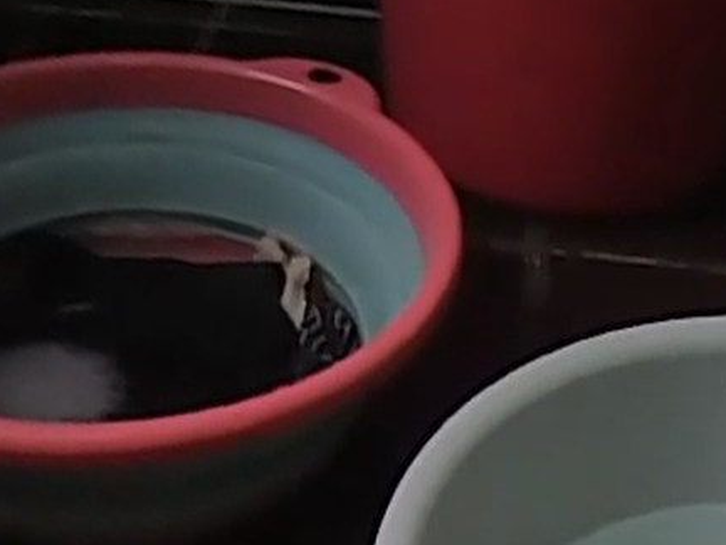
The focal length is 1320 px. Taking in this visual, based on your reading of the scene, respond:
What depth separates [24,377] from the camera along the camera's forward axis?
2.488ft

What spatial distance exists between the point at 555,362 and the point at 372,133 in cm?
25.2

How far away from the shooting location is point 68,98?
0.841m

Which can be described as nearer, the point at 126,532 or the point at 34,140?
the point at 126,532

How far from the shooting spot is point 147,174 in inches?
33.48

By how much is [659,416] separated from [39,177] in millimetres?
424

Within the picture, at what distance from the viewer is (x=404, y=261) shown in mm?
797

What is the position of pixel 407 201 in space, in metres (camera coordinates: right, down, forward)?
(0.027, -0.043, 0.787)

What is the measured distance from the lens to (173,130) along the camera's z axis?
33.54 inches

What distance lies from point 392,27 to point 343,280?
40.5 centimetres

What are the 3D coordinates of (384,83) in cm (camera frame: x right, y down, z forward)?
(2.1, -18.5, 129.3)

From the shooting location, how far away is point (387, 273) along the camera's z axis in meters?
0.807

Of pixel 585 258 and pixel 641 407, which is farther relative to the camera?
pixel 585 258

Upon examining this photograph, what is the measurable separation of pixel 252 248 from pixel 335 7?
1.454 feet

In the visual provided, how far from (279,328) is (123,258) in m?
0.137

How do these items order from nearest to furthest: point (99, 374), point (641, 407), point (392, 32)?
point (641, 407) < point (99, 374) < point (392, 32)

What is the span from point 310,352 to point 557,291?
267mm

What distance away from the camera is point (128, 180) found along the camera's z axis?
85.1 cm

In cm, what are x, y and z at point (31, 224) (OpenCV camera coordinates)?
(-20.9, -3.0, 84.0)

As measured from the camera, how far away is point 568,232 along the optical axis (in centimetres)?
95.6

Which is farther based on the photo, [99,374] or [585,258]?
[585,258]

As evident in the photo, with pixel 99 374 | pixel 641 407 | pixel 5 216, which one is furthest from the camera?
pixel 5 216

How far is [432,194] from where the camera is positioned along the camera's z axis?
75.6 cm
